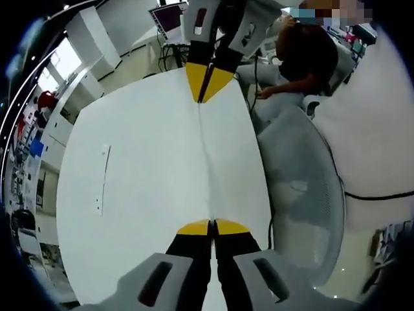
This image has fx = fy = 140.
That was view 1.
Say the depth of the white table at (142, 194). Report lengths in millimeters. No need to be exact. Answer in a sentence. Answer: The depth is 374 mm.
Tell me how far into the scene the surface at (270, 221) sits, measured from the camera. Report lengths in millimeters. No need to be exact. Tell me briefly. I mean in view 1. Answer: Looks like 305 mm.
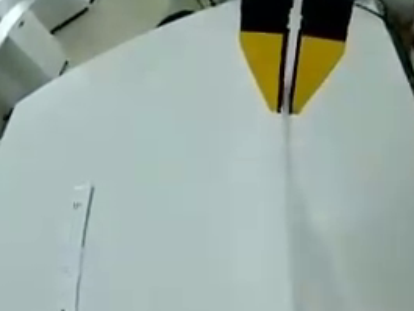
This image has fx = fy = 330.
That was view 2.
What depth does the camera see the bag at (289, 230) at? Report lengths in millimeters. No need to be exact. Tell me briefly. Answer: Roughly 389 mm.
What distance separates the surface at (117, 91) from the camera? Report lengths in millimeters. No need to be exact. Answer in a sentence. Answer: It's roughly 744 mm from the lens.
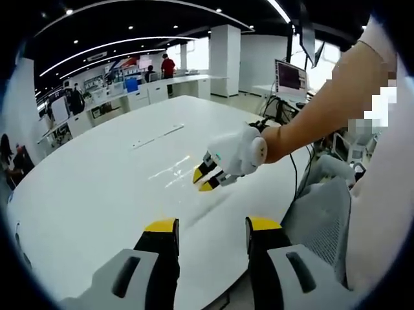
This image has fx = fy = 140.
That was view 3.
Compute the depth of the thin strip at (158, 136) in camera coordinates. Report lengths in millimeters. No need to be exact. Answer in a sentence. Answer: Its depth is about 601 mm.
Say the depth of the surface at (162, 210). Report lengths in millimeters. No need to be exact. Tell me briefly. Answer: Somewhere near 309 mm.
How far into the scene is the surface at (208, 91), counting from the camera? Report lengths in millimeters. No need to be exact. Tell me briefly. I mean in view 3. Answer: Estimated at 3217 mm.
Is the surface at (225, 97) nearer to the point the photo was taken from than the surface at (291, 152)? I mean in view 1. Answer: No
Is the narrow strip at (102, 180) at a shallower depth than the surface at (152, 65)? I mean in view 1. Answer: Yes
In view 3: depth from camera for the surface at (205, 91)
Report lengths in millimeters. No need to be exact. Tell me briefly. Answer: 3158 mm or so.
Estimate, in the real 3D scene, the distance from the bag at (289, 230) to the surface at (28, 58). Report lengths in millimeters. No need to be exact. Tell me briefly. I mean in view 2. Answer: Around 3061 mm, point to point.
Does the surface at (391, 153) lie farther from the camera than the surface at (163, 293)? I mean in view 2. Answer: No
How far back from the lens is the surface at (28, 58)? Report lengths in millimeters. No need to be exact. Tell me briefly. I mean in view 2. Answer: Estimated at 2661 mm.
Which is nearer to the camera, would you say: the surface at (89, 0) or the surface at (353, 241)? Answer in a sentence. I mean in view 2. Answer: The closer one is the surface at (353, 241).
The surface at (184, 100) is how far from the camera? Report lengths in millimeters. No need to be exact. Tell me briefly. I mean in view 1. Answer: Roughly 510 mm from the viewpoint.
